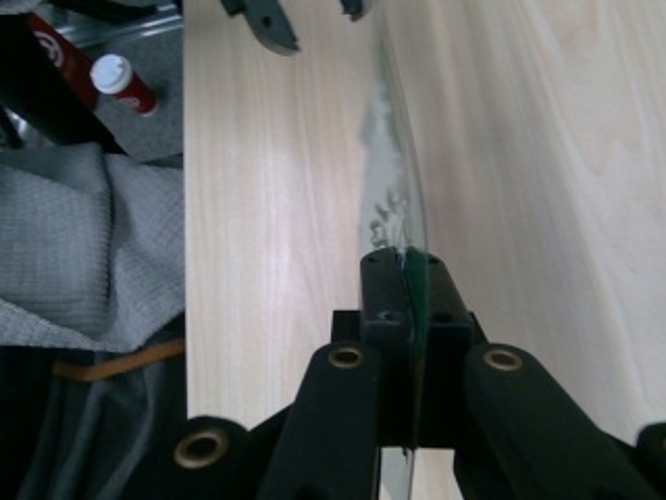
Question: Find the distance between the spot at pixel (96, 309) and the white cap seen at (109, 80). I need it in cm.
Answer: 84.7

Question: Checking: how far is the white cap seen at (109, 80) from my camera right now? I need it in cm.
Answer: 101.3

Question: Please report the distance between the lens and the spot at pixel (621, 38). I need it in cm.
Answer: 24.1

Question: Distance from camera: which is greater, the spot at pixel (444, 242) or the spot at pixel (100, 336)?
Answer: spot at pixel (100, 336)

Question: Find the difference in distance from the camera, the spot at pixel (96, 309) versus the spot at pixel (521, 330). I need it in cm.
Answer: 12.8

